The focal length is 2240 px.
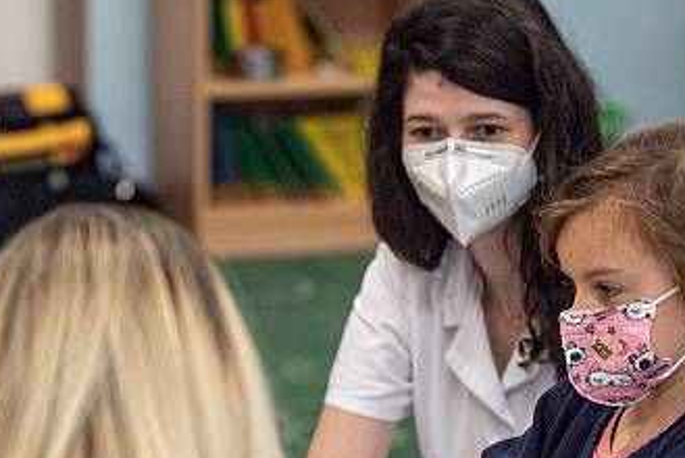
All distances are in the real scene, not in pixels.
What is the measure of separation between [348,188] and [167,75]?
57 cm

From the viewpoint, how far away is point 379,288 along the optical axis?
8.54ft

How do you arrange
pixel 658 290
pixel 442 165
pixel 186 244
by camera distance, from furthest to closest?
pixel 442 165 > pixel 658 290 > pixel 186 244

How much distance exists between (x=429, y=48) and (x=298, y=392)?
88.1 inches

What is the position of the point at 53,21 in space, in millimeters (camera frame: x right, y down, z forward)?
(-800, -572, 6182)

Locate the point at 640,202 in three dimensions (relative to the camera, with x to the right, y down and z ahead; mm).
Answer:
(261, -22, 1982)

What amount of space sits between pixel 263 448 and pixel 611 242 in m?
0.81

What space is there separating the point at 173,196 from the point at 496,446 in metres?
3.89

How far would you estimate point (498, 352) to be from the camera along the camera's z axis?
255cm

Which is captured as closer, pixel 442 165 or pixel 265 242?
pixel 442 165

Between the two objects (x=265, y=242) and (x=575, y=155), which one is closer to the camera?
(x=575, y=155)

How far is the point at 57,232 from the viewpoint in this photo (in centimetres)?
126

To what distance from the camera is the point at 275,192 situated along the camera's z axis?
6.06 meters

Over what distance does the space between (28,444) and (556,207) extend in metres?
0.93

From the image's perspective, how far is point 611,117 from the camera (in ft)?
18.6

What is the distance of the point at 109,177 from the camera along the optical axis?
19.4 feet

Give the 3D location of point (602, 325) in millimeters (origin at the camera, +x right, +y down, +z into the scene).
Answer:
(228, 85, 1974)

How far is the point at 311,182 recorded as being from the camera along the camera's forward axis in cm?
602

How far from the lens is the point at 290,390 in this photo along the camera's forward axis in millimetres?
4630

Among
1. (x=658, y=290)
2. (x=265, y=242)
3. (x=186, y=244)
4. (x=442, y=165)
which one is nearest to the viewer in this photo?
(x=186, y=244)

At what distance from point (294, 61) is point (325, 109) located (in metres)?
0.27

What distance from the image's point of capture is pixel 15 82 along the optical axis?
617 cm

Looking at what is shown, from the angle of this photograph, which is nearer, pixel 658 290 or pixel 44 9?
pixel 658 290
